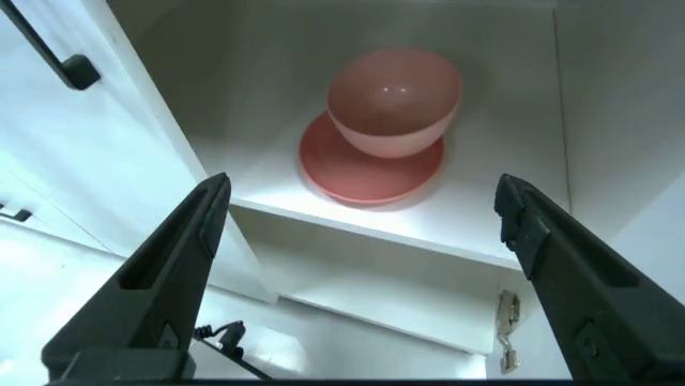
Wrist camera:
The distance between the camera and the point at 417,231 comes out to 356 mm.
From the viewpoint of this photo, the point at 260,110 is 494 mm away.
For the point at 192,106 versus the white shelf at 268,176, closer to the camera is the white shelf at 268,176.
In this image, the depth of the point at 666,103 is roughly 229 mm.
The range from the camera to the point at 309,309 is 737 mm.
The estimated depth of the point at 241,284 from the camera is 607 mm.
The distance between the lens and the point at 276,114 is 486 mm.
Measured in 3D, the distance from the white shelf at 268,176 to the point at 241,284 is 270 mm.
